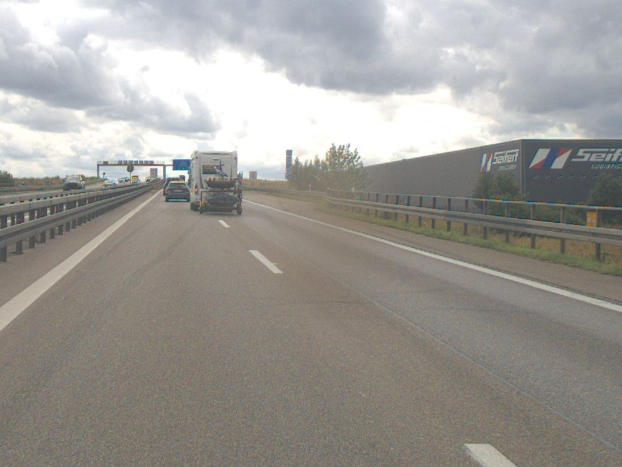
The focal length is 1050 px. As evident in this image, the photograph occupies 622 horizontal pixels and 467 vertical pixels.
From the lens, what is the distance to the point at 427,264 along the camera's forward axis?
20.4 meters

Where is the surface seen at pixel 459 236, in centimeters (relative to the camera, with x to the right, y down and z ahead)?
(426, 7, 3119)

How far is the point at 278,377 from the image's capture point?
27.2ft

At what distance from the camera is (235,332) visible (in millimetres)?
10781

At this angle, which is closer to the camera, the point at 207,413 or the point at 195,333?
the point at 207,413

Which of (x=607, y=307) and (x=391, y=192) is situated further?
(x=391, y=192)

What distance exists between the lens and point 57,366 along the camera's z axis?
8564 mm

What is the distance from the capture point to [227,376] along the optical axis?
8397mm

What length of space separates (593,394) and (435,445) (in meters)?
2.23

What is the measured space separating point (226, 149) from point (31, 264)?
108ft

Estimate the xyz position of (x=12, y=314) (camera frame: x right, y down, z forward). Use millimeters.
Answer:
(-3425, 892, 11899)

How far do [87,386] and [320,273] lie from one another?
403 inches

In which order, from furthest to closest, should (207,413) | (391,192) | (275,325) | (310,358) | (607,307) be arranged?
1. (391,192)
2. (607,307)
3. (275,325)
4. (310,358)
5. (207,413)

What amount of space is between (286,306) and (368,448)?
6931 mm

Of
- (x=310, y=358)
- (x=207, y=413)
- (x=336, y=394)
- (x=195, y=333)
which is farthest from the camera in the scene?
(x=195, y=333)

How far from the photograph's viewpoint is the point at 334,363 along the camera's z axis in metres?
9.08

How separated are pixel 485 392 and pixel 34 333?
4.79 m

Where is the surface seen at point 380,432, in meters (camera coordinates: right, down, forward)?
(0.43, 1.17, 6.66)

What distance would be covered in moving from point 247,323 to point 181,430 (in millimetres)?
4899

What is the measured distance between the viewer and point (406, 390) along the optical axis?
7.99m

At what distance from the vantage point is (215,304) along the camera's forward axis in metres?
13.1

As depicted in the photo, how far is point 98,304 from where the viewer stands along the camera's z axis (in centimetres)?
1301

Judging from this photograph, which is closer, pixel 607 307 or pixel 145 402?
pixel 145 402
